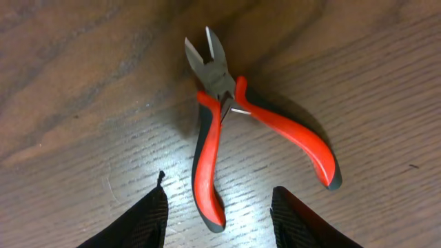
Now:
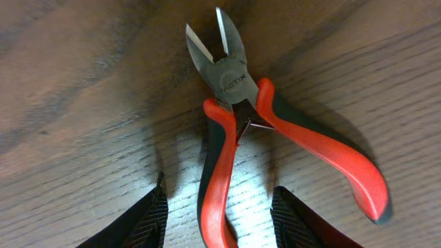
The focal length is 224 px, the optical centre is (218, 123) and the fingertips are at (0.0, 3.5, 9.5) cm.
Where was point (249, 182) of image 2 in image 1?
[232, 159]
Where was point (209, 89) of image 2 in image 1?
[200, 84]
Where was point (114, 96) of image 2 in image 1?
[132, 89]
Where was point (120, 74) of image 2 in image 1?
[137, 73]
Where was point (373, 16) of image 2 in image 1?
[317, 33]
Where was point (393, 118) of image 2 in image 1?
[338, 108]
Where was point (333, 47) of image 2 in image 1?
[291, 55]
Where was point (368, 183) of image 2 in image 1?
[324, 160]
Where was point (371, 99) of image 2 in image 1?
[321, 93]
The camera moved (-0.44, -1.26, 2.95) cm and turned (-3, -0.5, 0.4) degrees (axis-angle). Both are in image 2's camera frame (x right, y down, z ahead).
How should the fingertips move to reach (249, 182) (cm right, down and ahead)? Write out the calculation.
In image 1: (232, 159)
Lens distortion: small
Corrected for the turn = (232, 159) rotated by (3, 0.5, -0.4) degrees = (234, 147)
Disparity in y = 147 - 182 = -35 px
Pixels from centre = 147 - 123 = 24 px
Depth = (focal length * move down - pixels from centre * move ahead) / disparity = (224 * (-1.26) - 24 * 2.95) / (-35) = (-282.24 - 70.8) / (-35) = -353.04 / (-35) = 10.1 cm
Right of the camera = (x - centre x) * depth / focal length = (249 - 218) * 10.1 / 224 = 1.4 cm
Down from the camera = (y - centre y) * depth / focal length = (182 - 123) * 10.1 / 224 = 2.7 cm
From the fingertips = (right, down, depth) - fingertips = (1.4, 2.7, 10.1) - (0.0, 3.5, 9.5) = (1.4, -0.8, 0.6) cm
Between the fingers? maybe
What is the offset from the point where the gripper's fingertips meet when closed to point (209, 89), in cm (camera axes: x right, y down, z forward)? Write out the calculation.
In image 1: (200, 84)
Lens distortion: small
Corrected for the turn = (200, 84) rotated by (3, 0.5, -0.4) degrees = (201, 72)
Disparity in y = 72 - 89 = -17 px
Pixels from centre = 72 - 123 = -51 px
Depth = (focal length * move down - pixels from centre * move ahead) / disparity = (224 * (-1.26) - (-51) * 2.95) / (-17) = (-282.24 - (-150.45)) / (-17) = -131.79 / (-17) = 7.8 cm
Right of the camera = (x - centre x) * depth / focal length = (209 - 218) * 7.8 / 224 = -0.3 cm
Down from the camera = (y - centre y) * depth / focal length = (89 - 123) * 7.8 / 224 = -1.2 cm
From the fingertips = (right, down, depth) - fingertips = (-0.3, -1.2, 7.8) - (0.0, 3.5, 9.5) = (-0.3, -4.7, -1.7) cm
Between the fingers? no
